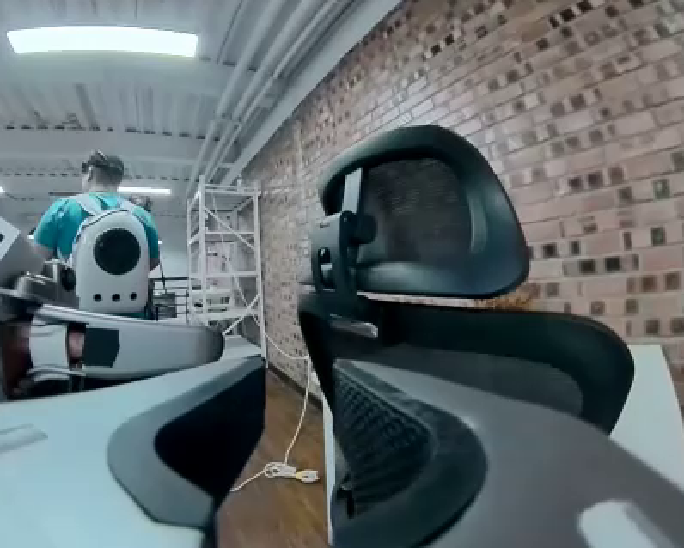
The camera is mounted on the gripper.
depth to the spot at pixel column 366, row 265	0.3 m
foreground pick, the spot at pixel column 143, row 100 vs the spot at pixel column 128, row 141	the spot at pixel column 143, row 100
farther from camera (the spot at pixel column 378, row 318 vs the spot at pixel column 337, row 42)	the spot at pixel column 337, row 42
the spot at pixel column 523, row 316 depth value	0.2 m
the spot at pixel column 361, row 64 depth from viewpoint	1.2 m
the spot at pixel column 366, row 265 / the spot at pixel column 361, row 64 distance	1.5 m
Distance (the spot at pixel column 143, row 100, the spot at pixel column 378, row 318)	3.3 m
